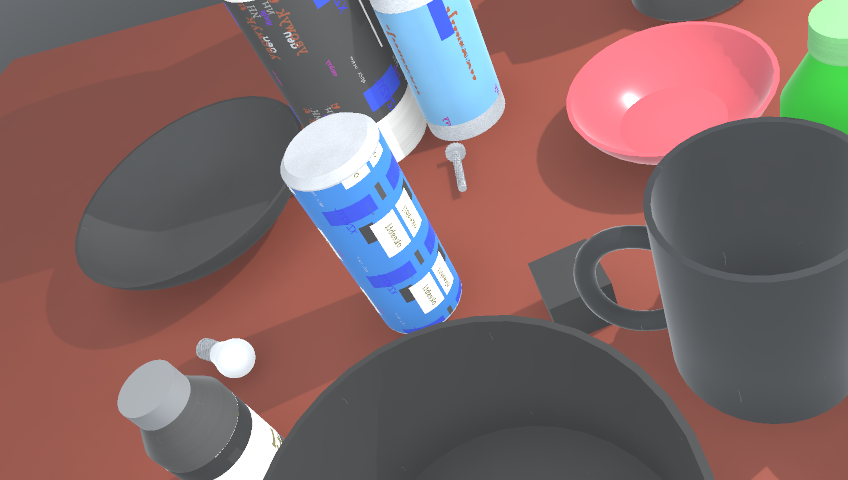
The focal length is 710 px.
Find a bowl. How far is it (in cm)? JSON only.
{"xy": [670, 87], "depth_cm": 47.3}
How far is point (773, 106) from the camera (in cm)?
43.6
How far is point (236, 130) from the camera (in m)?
0.60
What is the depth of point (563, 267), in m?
0.37
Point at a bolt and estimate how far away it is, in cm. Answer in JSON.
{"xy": [456, 157], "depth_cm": 49.7}
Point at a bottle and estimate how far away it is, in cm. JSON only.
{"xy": [197, 425], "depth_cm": 33.3}
